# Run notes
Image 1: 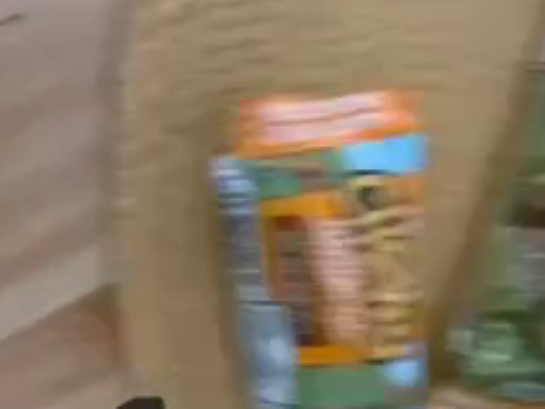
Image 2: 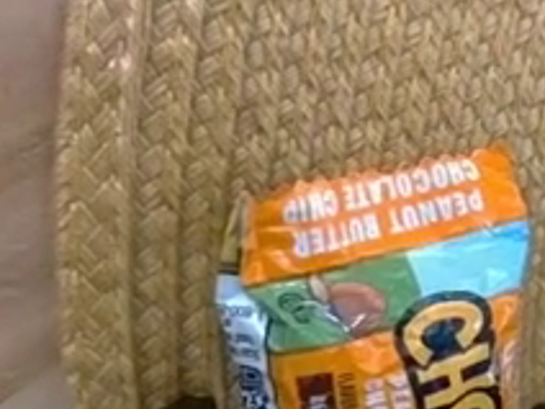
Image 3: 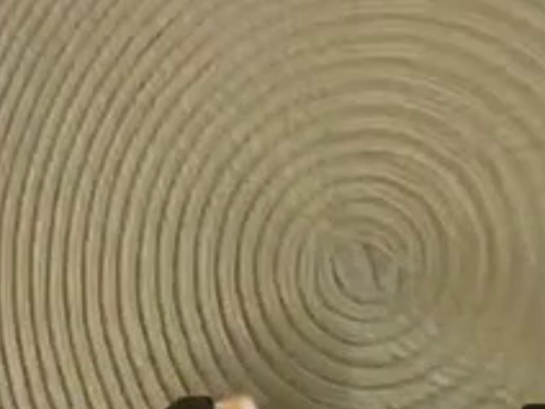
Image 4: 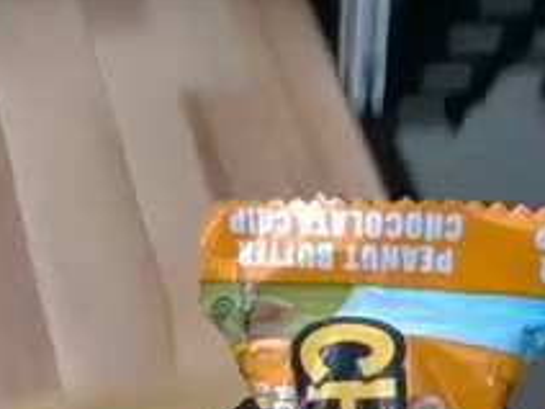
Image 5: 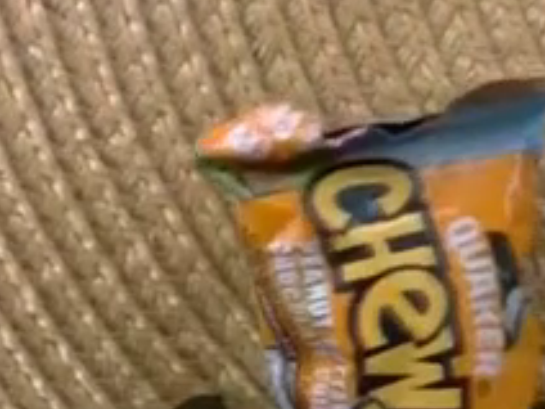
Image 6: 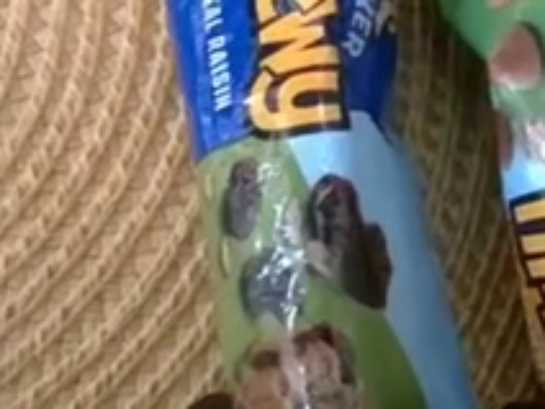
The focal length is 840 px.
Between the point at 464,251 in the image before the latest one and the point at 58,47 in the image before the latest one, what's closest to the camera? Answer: The point at 464,251 in the image before the latest one.
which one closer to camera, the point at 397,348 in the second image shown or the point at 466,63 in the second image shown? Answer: The point at 397,348 in the second image shown.
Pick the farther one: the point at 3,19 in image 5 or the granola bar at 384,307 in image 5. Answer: The point at 3,19 in image 5.
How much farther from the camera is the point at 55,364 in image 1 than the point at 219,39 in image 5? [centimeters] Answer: 4.8 cm.
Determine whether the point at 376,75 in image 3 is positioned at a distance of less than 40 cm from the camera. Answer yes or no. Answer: Yes.
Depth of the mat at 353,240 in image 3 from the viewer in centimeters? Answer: Approx. 20.5 cm.
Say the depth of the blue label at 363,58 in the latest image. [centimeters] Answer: Approx. 9.5 cm.
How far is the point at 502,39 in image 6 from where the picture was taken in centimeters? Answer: Approx. 10.0 cm.
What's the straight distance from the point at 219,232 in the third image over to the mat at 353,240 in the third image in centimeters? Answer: Approx. 3.6 cm.
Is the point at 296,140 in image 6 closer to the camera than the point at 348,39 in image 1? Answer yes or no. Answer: Yes.
